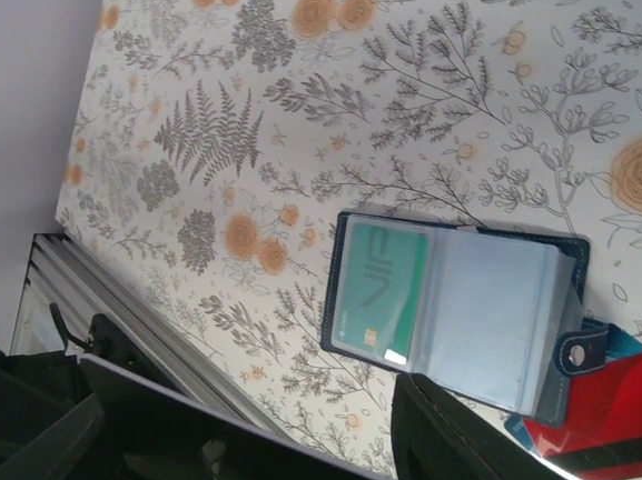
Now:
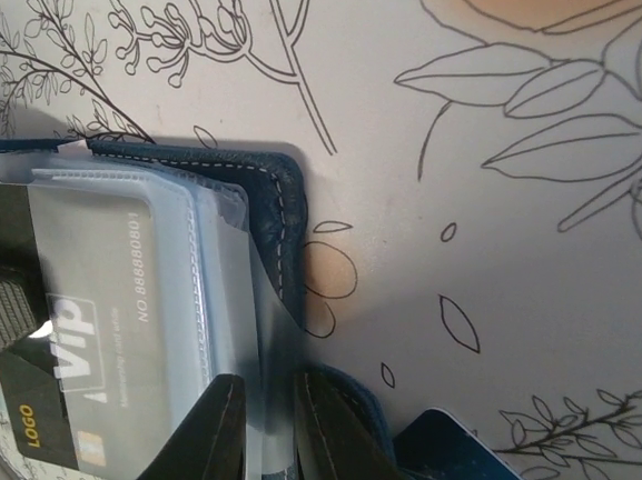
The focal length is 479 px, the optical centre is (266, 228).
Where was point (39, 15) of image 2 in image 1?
[435, 178]
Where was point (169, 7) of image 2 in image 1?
[512, 187]
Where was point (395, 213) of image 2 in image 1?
[598, 258]
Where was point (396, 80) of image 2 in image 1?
[602, 219]
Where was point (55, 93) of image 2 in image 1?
[433, 207]
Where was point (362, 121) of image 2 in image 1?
[588, 230]
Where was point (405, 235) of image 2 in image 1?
[601, 264]
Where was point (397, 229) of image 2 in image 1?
[598, 262]
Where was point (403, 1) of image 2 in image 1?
[606, 200]
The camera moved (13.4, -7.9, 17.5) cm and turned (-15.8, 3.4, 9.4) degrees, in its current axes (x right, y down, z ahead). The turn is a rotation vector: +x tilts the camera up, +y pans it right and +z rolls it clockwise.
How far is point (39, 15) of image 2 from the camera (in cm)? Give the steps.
Match in image 1: (435, 178)
Lens distortion: small
With the camera's turn undone = (435, 178) rotated by (15.8, -3.4, -9.4) degrees = (393, 13)
Disparity in x = 393 - 39 = 354 px
Pixels from centre = 393 - 266 = 127 px
Depth = (focal length × move right - pixels from centre × move ahead) / disparity = (479 × 13.4 - 127 × 17.5) / 354 = (6418.6 - 2222.5) / 354 = 4196.1 / 354 = 11.9 cm
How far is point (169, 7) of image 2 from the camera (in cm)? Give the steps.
Match in image 1: (512, 187)
Lens distortion: small
With the camera's turn undone = (512, 187) rotated by (15.8, -3.4, -9.4) degrees = (473, 10)
Disparity in x = 473 - 169 = 304 px
Pixels from centre = 473 - 266 = 207 px
Depth = (focal length × move right - pixels from centre × move ahead) / disparity = (479 × 13.4 - 207 × 17.5) / 304 = (6418.6 - 3622.5) / 304 = 2796.1 / 304 = 9.2 cm
